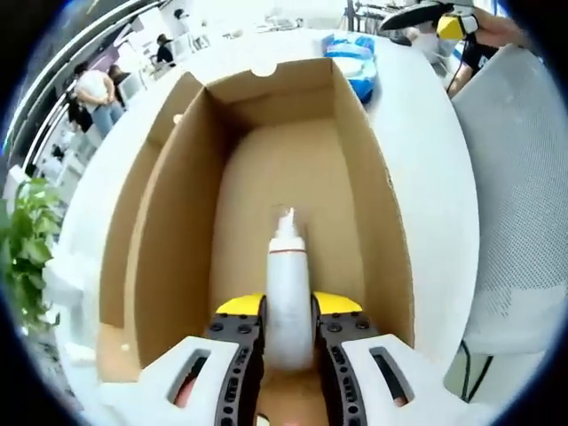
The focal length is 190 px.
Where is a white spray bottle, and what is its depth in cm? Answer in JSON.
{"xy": [288, 350], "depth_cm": 8.3}
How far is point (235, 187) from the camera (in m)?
0.207
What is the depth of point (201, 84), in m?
0.173
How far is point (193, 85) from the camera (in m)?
0.173
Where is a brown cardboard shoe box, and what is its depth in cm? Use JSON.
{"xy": [257, 144], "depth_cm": 22.9}
